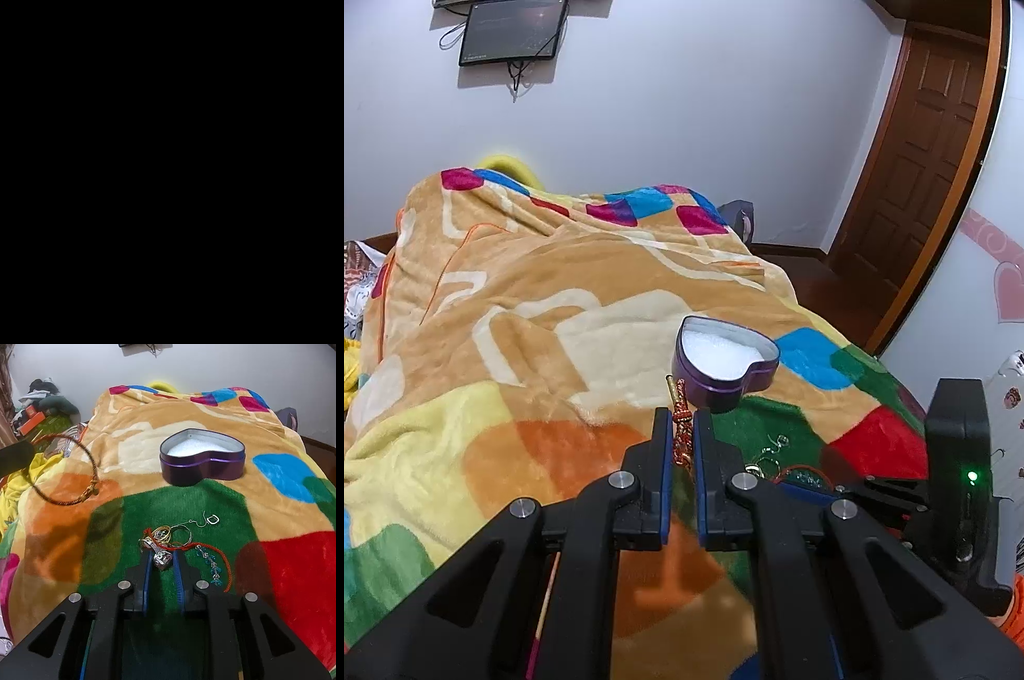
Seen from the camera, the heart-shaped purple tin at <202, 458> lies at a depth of 6.1 inches.
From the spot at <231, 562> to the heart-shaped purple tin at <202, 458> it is 4.1 inches.
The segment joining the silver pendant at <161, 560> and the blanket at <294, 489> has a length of 6.6 inches.
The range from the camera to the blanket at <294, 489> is 5.6 inches.
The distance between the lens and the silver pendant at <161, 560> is 4.5 inches.
